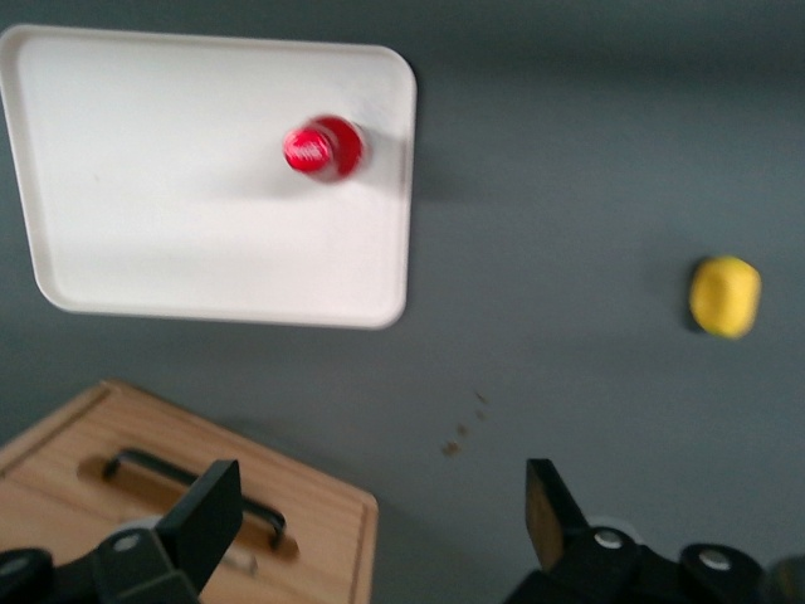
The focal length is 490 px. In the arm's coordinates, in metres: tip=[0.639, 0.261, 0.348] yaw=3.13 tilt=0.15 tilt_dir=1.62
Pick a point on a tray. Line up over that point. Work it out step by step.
Tray: pixel (164, 213)
Going straight down, the gripper lands at: (396, 258)
Gap right in the image ~ -0.232 m
Gap up in the image ~ 0.052 m
Image right, in the arm's axes = (cos(yaw), sin(yaw)) = (cos(3.13), sin(3.13)) = (-1.000, 0.012)
Image up, in the arm's axes = (-sin(yaw), cos(yaw)) = (-0.012, -1.000)
Move = gap right * image right + gap up * image up = -0.232 * (-1.000, 0.012) + 0.052 * (-0.012, -1.000) = (0.231, -0.055) m
Goal = tip + move = (0.639, 0.261) + (0.231, -0.055) = (0.870, 0.206) m
Length of the move = sqrt(0.231**2 + (-0.055)**2) = 0.237 m
Lined up before the move (within 0.02 m)? 0.237 >= 0.02, so no
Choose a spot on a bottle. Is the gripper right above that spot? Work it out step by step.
Bottle: pixel (323, 149)
Going straight down, the gripper lands at: (396, 258)
Gap right in the image ~ -0.037 m
Gap up in the image ~ 0.103 m
Image right, in the arm's axes = (cos(yaw), sin(yaw)) = (cos(3.13), sin(3.13)) = (-1.000, 0.012)
Image up, in the arm's axes = (-sin(yaw), cos(yaw)) = (-0.012, -1.000)
Move = gap right * image right + gap up * image up = -0.037 * (-1.000, 0.012) + 0.103 * (-0.012, -1.000) = (0.036, -0.103) m
Goal = tip + move = (0.639, 0.261) + (0.036, -0.103) = (0.675, 0.158) m
Length of the move = sqrt(0.036**2 + (-0.103)**2) = 0.109 m
Lined up (within 0.02 m)? 0.109 >= 0.02, so no
